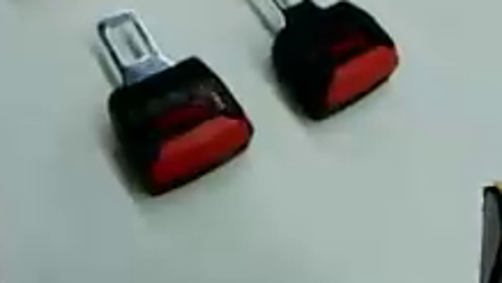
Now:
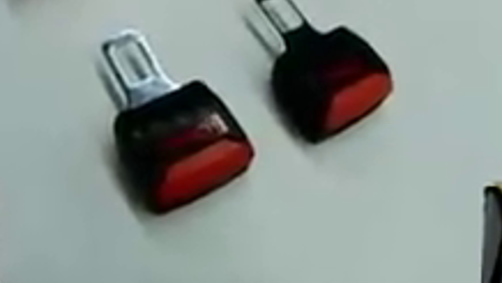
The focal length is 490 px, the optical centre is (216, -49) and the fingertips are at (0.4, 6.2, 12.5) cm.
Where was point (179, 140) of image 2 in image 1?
[175, 117]
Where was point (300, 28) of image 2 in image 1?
[301, 4]
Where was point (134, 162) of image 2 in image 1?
[130, 141]
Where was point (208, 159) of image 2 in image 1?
[205, 136]
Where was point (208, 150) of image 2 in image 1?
[204, 127]
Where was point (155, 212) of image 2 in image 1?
[152, 193]
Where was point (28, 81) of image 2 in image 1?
[25, 64]
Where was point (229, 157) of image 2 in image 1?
[227, 134]
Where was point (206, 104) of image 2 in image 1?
[202, 81]
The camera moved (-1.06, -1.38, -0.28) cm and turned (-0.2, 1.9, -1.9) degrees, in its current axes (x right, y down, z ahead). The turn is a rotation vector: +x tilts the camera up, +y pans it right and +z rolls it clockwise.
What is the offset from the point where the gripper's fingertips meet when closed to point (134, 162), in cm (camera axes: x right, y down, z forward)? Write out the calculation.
Same point in image 1: (130, 141)
Lens distortion: significant, but it mostly cancels in the depth
Without the rotation = (130, 141) rotated by (0.2, -1.9, 1.9) degrees = (107, 137)
Parallax in x = 107 - 134 = -27 px
Pixels from centre = 107 - 216 = -109 px
Depth = (focal length · move right - pixels from centre · move ahead) / parallax = (490 · (-1.06) - (-109) · (-0.28)) / (-27) = (-519.4 - 30.52) / (-27) = -549.92 / (-27) = 20.4 cm
Right of the camera ≈ -3.7 cm
Down from the camera ≈ 9.5 cm
Offset = (right, down, depth) - fingertips = (-3.7, 9.5, 20.4) - (0.4, 6.2, 12.5) = (-4.1, 3.3, 7.9) cm
Is that point where the fingertips would close? no
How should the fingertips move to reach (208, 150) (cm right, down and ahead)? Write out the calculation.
Same point in image 1: (204, 127)
Lens distortion: too large to triangulate
Depth by eye ≈ 19.7 cm
Right of the camera ≈ -0.4 cm
Down from the camera ≈ 8.5 cm
Offset = (right, down, depth) - fingertips = (-0.4, 8.5, 19.7) - (0.4, 6.2, 12.5) = (-0.8, 2.3, 7.2) cm
Is that point where the fingertips would close? no
